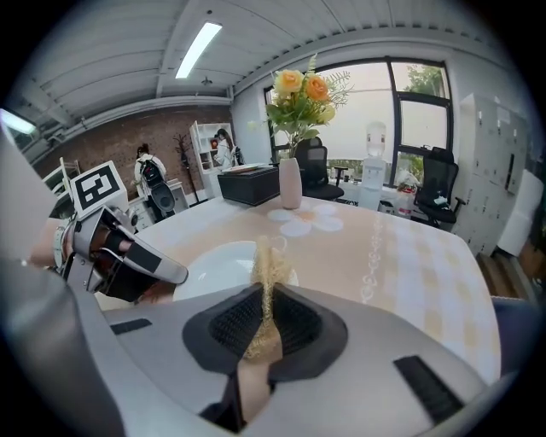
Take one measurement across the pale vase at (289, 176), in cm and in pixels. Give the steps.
Physical span ~ 12.2 cm
Edge pixels: (288, 159), (292, 208)
Span in pixels = sqrt((292 - 288)**2 + (208 - 159)**2) = 49 px
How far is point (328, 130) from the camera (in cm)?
196.2
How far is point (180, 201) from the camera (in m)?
2.317
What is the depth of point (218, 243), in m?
0.237
